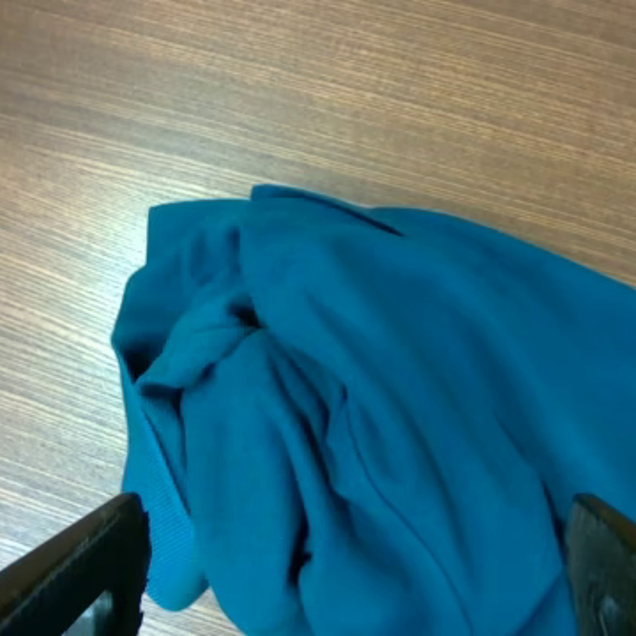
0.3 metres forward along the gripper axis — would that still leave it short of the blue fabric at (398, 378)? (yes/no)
no
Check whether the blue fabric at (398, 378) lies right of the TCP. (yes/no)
yes
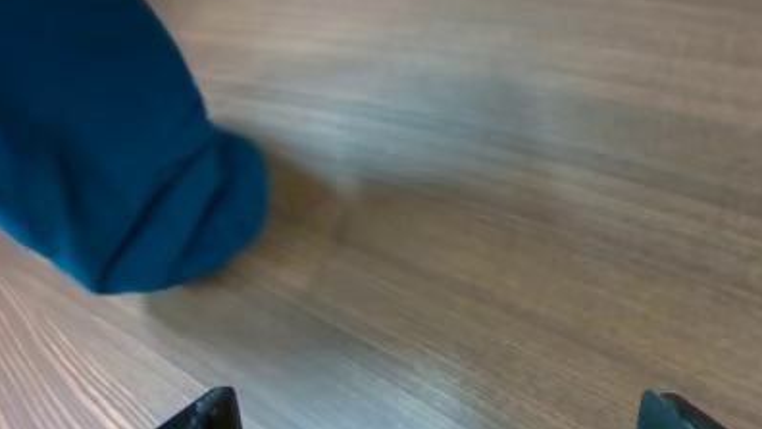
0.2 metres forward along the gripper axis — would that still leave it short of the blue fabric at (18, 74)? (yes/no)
yes
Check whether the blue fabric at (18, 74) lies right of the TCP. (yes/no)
no
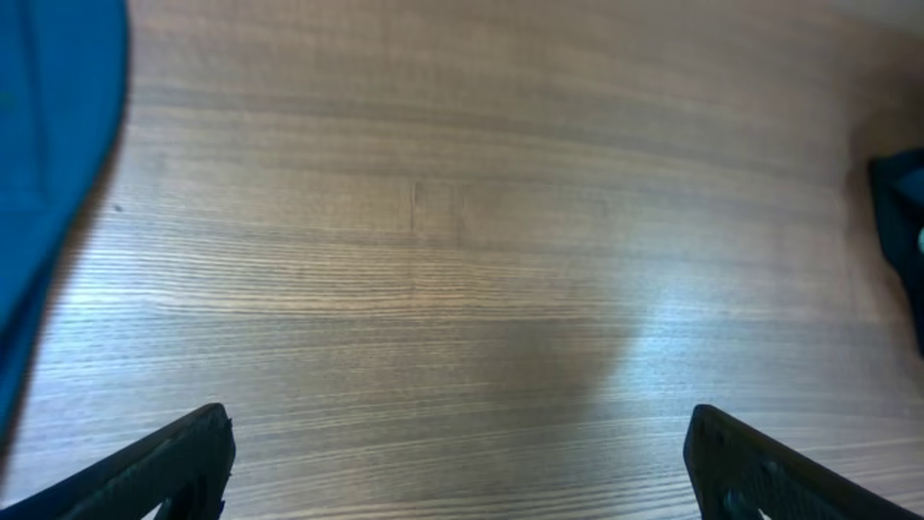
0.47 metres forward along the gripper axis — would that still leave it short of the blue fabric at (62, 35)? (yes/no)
no
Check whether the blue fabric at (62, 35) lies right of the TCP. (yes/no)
no
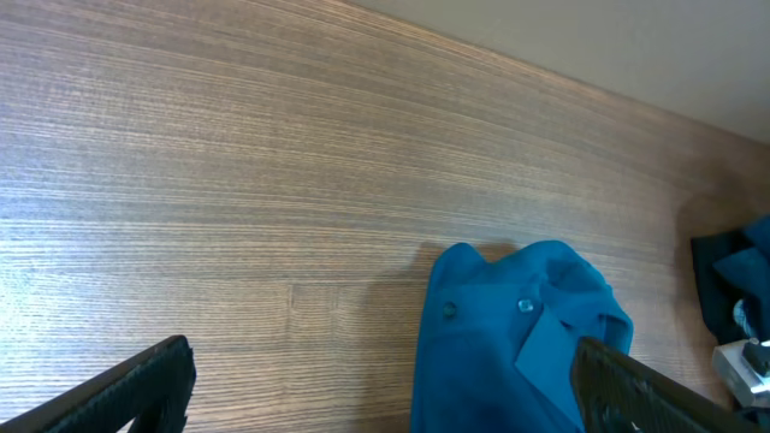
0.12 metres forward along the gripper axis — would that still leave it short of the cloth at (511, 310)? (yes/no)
yes
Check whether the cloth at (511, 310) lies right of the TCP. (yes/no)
yes
